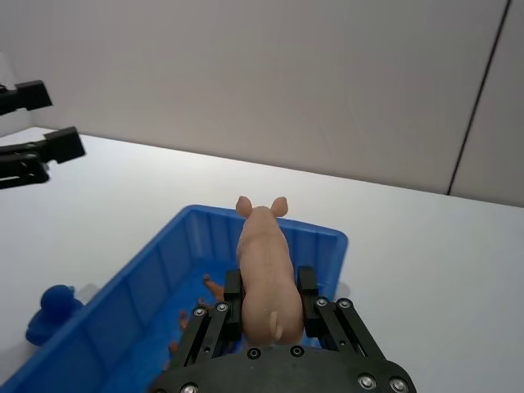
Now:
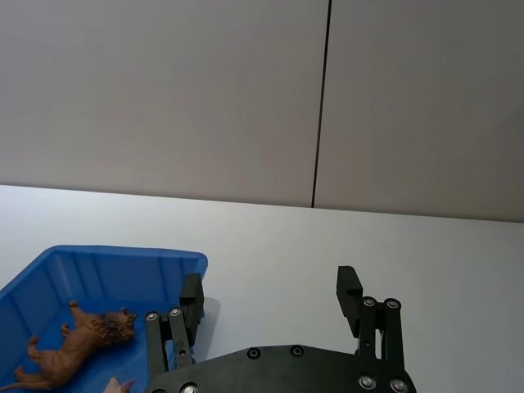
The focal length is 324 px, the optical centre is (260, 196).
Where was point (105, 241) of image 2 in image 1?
[227, 205]
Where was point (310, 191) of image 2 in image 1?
[449, 176]
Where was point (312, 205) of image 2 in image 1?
[448, 192]
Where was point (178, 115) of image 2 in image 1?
[308, 81]
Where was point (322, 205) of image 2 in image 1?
[460, 194]
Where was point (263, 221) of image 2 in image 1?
[391, 204]
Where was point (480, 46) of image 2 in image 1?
out of view
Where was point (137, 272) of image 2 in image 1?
hidden
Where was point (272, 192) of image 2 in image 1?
[402, 173]
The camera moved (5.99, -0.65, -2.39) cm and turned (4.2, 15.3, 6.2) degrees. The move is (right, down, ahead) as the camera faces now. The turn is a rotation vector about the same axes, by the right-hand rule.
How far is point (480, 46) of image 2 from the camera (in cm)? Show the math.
Match in image 1: out of view, so can't triangulate
Depth: about 43.2 cm
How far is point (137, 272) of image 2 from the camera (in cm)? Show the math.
Match in image 1: hidden, so can't triangulate
Depth: about 35.2 cm
